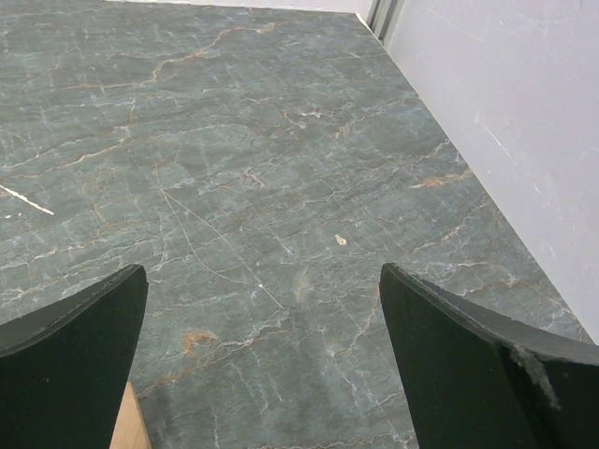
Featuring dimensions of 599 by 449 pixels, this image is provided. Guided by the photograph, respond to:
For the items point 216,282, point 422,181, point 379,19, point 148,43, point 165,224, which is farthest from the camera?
point 379,19

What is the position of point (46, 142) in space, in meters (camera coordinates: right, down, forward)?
(-0.198, -0.064, 0.300)

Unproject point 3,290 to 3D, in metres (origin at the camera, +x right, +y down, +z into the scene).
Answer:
(-0.173, 0.039, 0.221)

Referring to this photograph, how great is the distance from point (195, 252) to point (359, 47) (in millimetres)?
354

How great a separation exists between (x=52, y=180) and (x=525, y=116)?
38.9 centimetres

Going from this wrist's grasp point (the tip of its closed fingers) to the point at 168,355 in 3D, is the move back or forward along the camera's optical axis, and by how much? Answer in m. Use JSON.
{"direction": "forward", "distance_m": 0.069}

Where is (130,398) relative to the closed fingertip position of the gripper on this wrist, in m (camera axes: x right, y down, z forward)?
(-0.062, 0.060, 0.025)

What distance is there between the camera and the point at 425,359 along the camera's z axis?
0.111m

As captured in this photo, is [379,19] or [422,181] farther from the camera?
[379,19]

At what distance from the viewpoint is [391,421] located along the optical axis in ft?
0.726

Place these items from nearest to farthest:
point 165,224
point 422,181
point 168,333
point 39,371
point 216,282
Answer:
point 39,371 → point 168,333 → point 216,282 → point 165,224 → point 422,181

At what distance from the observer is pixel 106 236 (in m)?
0.258

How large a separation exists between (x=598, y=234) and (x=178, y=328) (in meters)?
0.307

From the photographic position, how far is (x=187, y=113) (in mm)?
354

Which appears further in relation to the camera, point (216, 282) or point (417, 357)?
point (216, 282)

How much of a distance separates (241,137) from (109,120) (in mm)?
113

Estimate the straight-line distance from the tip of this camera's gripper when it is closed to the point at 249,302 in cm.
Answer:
10.6

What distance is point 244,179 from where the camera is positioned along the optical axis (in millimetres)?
315

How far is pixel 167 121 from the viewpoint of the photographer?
13.48 inches

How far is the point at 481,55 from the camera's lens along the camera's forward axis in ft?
1.339

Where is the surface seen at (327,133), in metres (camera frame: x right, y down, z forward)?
(0.024, -0.083, 0.372)

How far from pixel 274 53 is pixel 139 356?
355 millimetres

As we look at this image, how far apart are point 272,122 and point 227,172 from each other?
0.263 ft

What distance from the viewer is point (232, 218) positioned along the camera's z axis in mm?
288

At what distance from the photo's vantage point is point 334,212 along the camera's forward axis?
0.311m

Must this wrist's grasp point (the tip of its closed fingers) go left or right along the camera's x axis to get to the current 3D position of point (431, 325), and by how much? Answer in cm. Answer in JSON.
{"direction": "right", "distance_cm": 4.7}

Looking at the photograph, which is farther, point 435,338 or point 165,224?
point 165,224
